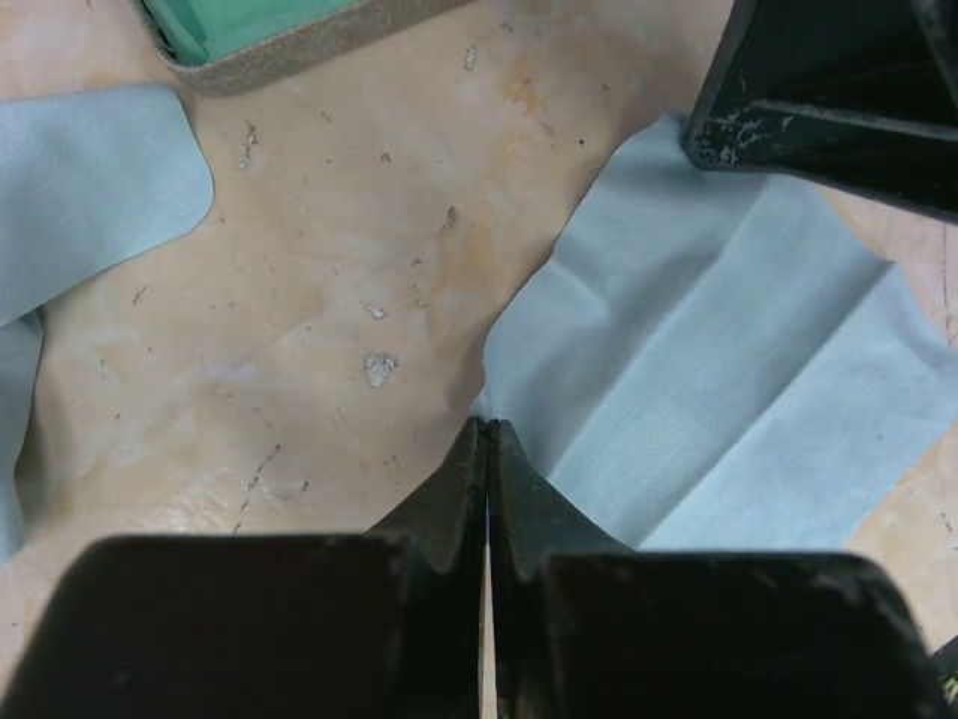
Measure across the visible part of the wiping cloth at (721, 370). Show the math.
True size ≈ 12.2 cm
Edge pixels: (566, 226), (870, 509)
Apparent size = √((870 − 566)² + (509 − 226)²) = 415 px
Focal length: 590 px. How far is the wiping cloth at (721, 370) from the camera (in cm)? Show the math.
Depth = focal length × true size / apparent size = 590 × 12.2 / 415 = 17.3 cm
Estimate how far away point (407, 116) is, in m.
0.152
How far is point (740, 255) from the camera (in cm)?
16.1
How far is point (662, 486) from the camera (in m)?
0.162
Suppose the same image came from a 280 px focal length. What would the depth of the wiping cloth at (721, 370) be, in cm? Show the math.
Depth = focal length × true size / apparent size = 280 × 12.2 / 415 = 8.2 cm
